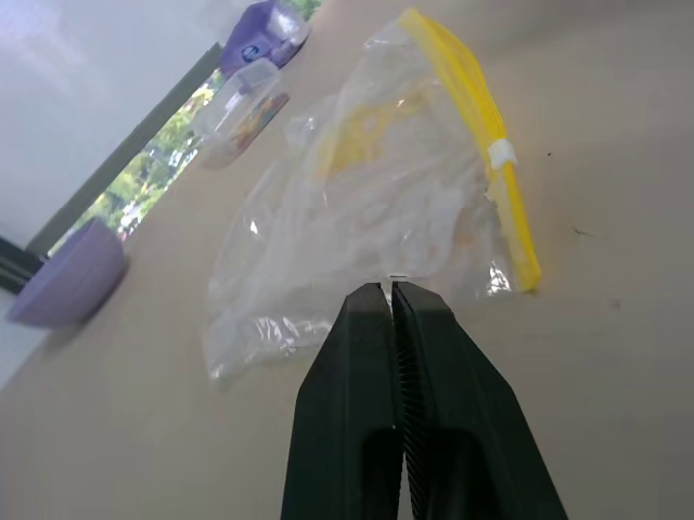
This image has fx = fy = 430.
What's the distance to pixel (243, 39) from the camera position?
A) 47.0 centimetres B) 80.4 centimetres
A) 47.0 centimetres
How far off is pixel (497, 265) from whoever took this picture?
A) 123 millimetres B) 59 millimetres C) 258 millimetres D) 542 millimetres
A) 123 millimetres
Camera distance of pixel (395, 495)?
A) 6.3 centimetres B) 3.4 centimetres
A) 6.3 centimetres
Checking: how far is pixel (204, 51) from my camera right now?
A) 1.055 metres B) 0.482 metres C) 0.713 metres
C) 0.713 metres
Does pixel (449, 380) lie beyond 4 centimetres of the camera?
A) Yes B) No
A) Yes
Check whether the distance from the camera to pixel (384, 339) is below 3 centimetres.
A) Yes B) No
B) No
